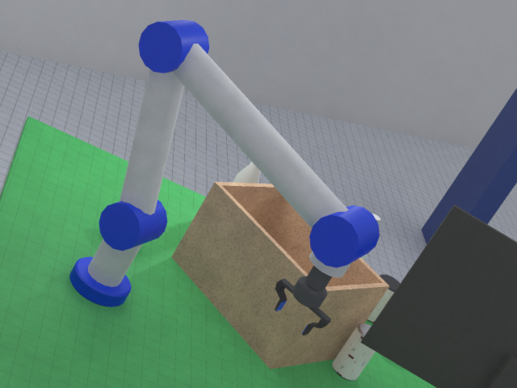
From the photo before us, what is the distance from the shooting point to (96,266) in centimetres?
239.5

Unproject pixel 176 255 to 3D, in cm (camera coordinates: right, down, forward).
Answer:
(-19.0, 14.2, 271.0)

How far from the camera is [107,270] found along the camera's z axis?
7.835 ft

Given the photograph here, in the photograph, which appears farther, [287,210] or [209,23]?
[209,23]

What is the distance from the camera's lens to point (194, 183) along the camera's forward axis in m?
4.868

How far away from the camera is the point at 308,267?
109.08 inches

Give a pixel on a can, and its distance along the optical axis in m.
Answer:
[353, 355], 2.620 m

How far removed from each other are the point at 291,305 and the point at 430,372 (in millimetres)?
350

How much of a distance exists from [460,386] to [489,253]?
321 millimetres

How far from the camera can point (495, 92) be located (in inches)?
282.12

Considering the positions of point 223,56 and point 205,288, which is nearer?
point 205,288

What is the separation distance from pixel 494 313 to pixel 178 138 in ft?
9.451

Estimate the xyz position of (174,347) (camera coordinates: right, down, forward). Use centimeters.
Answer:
(-17.4, 31.6, 240.7)

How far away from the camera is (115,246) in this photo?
2.346 m

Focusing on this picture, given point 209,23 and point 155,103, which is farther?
point 209,23

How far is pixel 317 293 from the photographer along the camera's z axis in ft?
7.217

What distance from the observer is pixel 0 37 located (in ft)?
16.308

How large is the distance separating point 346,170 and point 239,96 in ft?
12.265
